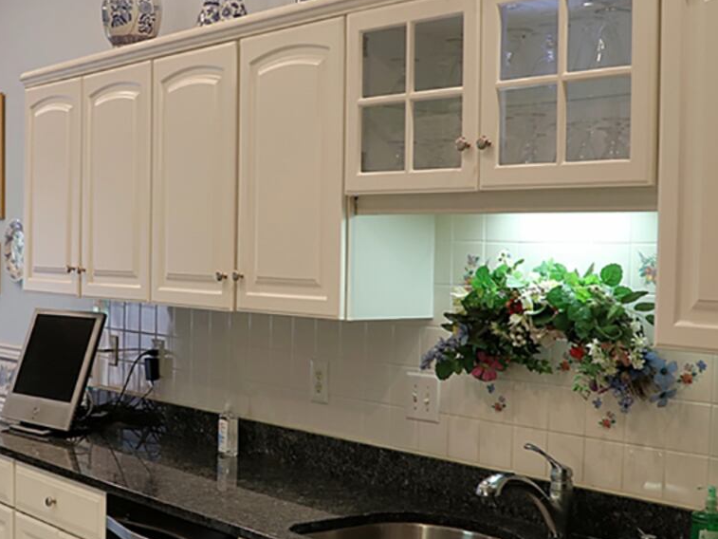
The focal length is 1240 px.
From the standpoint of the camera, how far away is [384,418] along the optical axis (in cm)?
345

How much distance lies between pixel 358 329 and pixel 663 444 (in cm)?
105

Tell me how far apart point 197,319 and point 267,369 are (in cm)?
43

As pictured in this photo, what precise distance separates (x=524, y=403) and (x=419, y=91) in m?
0.81

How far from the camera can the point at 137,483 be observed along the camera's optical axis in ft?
11.1

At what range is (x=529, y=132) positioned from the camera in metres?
2.61

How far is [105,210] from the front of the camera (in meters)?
3.92

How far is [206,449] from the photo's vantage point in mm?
3962

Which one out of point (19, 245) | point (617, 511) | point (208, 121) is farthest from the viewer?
point (19, 245)

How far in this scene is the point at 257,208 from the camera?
10.8 ft

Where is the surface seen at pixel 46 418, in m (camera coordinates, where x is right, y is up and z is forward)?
(-1.07, -0.51, 4.14)

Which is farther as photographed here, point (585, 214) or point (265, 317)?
point (265, 317)

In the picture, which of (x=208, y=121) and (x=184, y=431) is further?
(x=184, y=431)

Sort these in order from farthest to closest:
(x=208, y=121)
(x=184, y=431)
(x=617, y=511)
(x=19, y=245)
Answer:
(x=19, y=245) → (x=184, y=431) → (x=208, y=121) → (x=617, y=511)

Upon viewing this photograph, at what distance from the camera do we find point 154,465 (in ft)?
11.9

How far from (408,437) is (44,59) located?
8.51 ft

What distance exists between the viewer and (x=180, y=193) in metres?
3.57

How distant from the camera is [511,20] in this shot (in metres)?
2.64

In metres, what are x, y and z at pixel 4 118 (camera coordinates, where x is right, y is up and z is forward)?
(-1.56, 0.67, 5.37)

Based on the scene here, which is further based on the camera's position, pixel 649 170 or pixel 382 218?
pixel 382 218

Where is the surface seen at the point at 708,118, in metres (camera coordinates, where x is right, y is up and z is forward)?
(0.61, 0.26, 2.28)

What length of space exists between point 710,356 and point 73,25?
3.14 metres

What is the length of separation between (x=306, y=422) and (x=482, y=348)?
3.00ft
